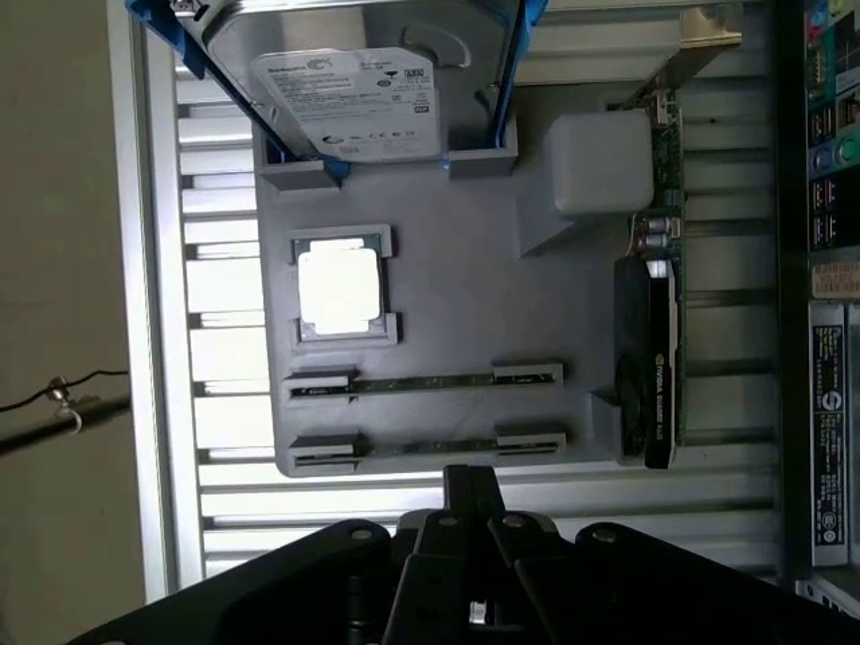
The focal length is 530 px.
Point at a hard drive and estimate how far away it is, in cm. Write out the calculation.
Pixel: (371, 81)
Edge pixels: (227, 81), (511, 81)
Span in pixels = 511 − 227 = 284 px
Physical span ≈ 10.3 cm
Depth = focal length × physical span / span in pixels = 530 × 10.3 / 284 = 19.2 cm
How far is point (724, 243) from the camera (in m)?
0.295
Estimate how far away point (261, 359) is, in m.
0.302
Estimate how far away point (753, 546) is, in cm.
30.1
